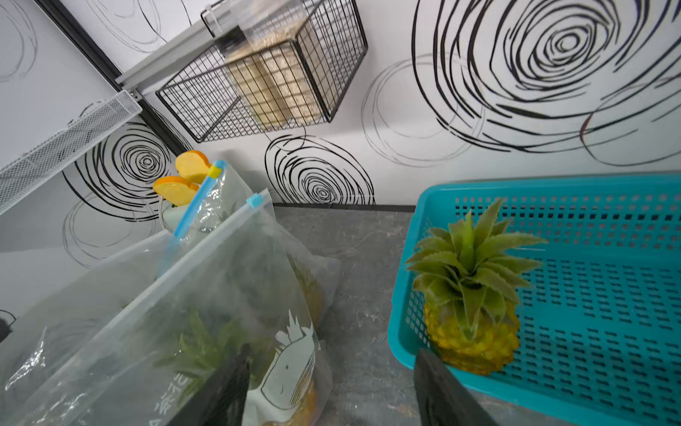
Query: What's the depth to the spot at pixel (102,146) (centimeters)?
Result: 63.7 centimeters
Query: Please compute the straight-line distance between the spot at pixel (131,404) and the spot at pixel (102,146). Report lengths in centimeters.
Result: 70.7 centimeters
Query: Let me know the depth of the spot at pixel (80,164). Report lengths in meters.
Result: 0.602 meters
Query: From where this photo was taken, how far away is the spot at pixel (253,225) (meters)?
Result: 0.253 meters
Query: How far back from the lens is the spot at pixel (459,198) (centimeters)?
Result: 40.7 centimeters
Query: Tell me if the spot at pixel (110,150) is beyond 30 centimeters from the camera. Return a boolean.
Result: true
